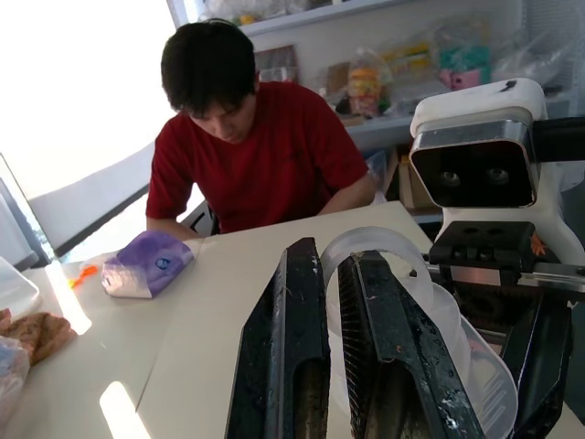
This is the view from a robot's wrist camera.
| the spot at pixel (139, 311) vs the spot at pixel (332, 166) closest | spot at pixel (139, 311) |
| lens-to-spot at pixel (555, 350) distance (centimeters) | 11.8 |
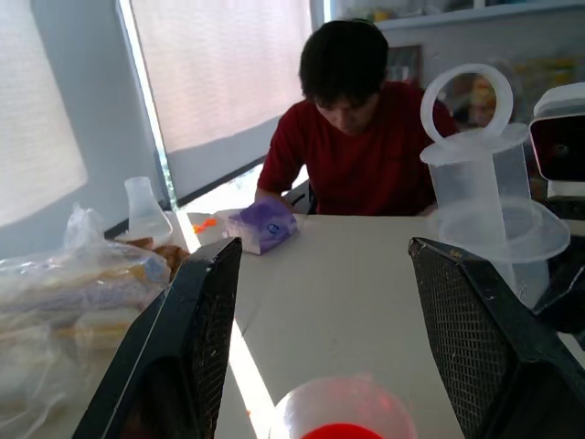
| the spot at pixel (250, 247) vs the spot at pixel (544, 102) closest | spot at pixel (544, 102) |
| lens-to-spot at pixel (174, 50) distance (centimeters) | 112.9 |
